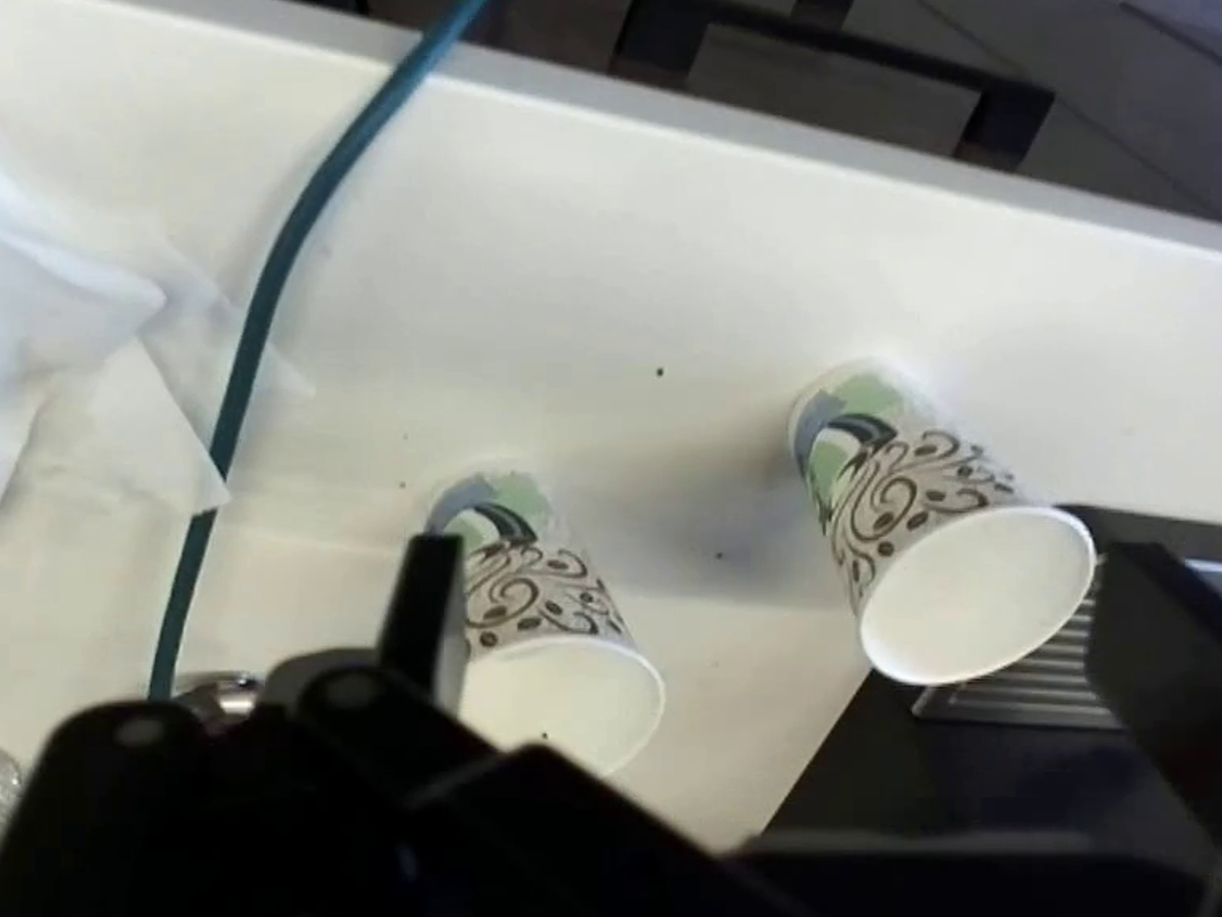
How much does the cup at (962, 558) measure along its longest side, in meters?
It's 0.124 meters long.
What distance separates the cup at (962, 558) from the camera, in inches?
About 16.2 inches from the camera.
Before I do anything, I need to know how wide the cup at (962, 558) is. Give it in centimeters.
Something like 7.5 centimeters.
